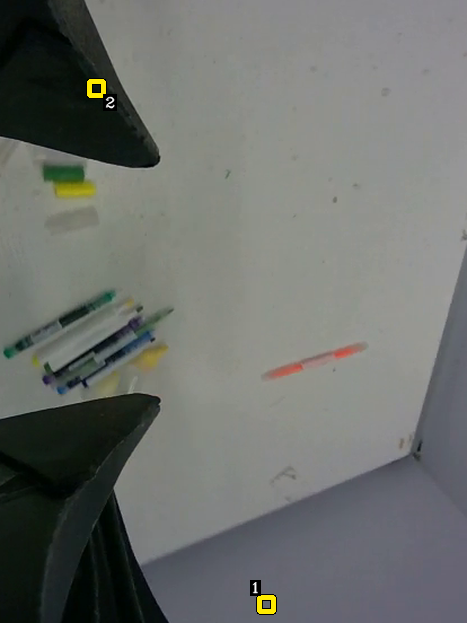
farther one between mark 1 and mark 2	mark 1
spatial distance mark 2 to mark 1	772 millimeters
